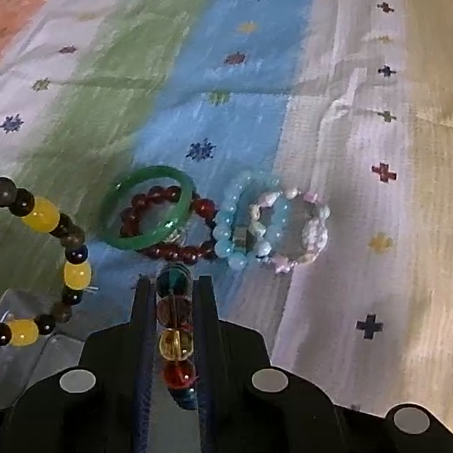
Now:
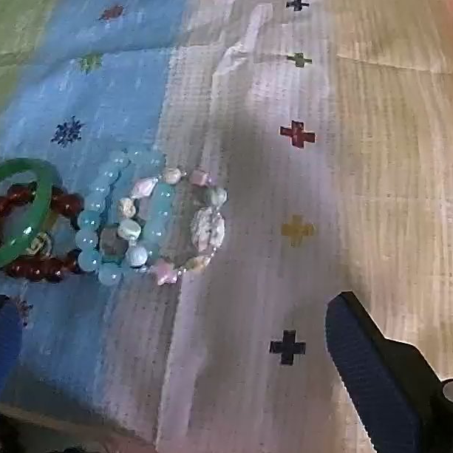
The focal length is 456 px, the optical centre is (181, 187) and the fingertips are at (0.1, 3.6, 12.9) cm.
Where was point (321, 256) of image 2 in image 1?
[396, 264]
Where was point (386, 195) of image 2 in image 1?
[446, 226]
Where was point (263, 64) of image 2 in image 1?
[360, 117]
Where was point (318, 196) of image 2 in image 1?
[397, 220]
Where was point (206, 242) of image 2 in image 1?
[314, 245]
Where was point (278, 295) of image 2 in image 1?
[364, 289]
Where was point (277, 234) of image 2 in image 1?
[365, 245]
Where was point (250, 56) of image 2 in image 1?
[350, 109]
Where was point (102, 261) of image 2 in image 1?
[233, 251]
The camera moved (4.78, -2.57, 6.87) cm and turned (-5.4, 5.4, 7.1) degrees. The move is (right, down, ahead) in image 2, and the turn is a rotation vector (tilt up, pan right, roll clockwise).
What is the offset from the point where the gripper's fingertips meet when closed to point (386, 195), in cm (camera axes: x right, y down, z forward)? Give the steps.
Same point in image 1: (446, 226)
Lens distortion: large, but it mostly cancels out here
Without the rotation = (446, 226) rotated by (5.4, -5.4, -7.1) degrees = (391, 153)
Disparity in y = 153 − 195 = -42 px
Pixels from centre = 153 − 187 = -34 px
Depth = (focal length × move down − pixels from centre × move ahead) ÷ disparity = (456 × (-2.57) − (-34) × 6.87) ÷ (-42) = (-1171.92 − (-233.58)) ÷ (-42) = -938.34 ÷ (-42) = 22.3 cm
Right of the camera ≈ 10.9 cm
Down from the camera ≈ 0.4 cm
Offset = (right, down, depth) − fingertips = (10.9, 0.4, 22.3) − (0.1, 3.6, 12.9) = (10.8, -3.2, 9.4) cm
If I closed now, would that point be between the fingertips? no
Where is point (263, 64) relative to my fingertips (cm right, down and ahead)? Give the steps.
Same point in image 1: (360, 117)
Lens distortion: too large to triangulate
Estimated depth ≈ 27.6 cm
Right of the camera ≈ 5.2 cm
Down from the camera ≈ -7.7 cm
Offset = (right, down, depth) − fingertips = (5.2, -7.7, 27.6) − (0.1, 3.6, 12.9) = (5.1, -11.3, 14.7) cm
If I closed now, would that point be between the fingertips? no
